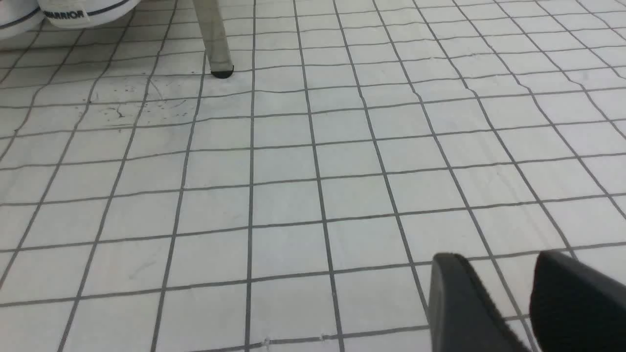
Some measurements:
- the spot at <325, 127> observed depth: 37.9 cm.
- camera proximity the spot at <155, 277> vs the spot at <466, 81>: The spot at <155, 277>.
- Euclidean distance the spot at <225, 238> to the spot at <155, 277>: 4.8 cm.
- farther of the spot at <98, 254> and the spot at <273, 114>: The spot at <273, 114>.
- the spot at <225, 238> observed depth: 29.4 cm.
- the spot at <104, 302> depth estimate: 26.2 cm.
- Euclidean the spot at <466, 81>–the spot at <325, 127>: 15.4 cm.
